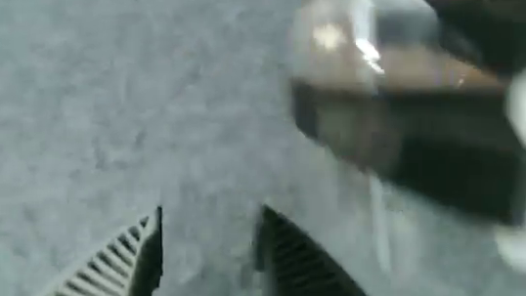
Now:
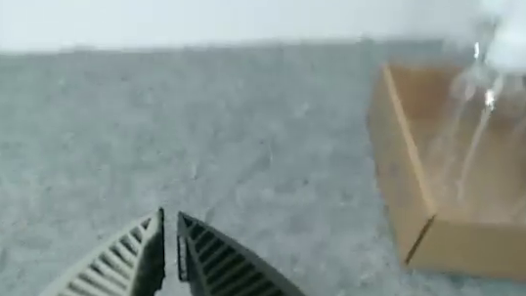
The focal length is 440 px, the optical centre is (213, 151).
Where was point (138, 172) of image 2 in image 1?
[65, 96]
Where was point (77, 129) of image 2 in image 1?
out of view
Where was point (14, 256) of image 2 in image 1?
out of view
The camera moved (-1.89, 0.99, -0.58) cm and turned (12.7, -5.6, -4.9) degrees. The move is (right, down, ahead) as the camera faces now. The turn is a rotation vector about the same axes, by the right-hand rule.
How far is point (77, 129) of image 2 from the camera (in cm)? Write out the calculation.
In image 1: out of view, so can't triangulate
Estimated depth: about 41.9 cm
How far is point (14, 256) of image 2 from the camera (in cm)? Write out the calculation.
In image 1: out of view, so can't triangulate
Estimated depth: about 31.9 cm
